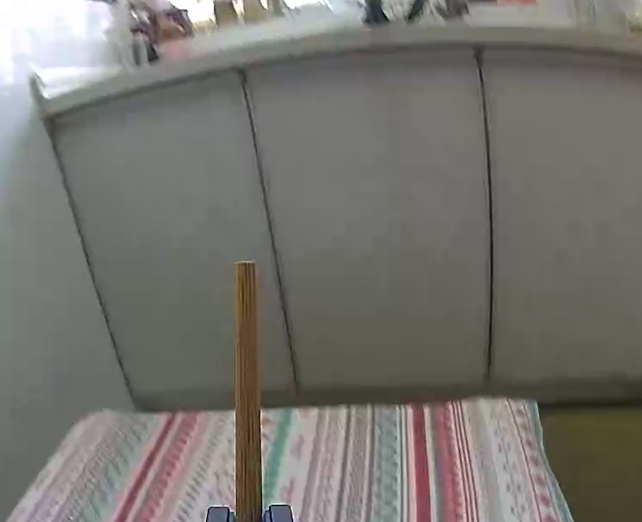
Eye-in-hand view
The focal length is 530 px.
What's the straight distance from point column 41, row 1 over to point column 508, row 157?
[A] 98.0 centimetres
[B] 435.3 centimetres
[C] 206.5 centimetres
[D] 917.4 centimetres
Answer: A
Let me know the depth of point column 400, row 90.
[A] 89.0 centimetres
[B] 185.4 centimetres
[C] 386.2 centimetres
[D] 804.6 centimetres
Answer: A
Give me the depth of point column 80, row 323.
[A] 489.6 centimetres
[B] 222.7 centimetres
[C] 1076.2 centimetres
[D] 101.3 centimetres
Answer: D
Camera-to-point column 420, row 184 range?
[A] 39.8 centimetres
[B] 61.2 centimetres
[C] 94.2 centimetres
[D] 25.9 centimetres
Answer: C
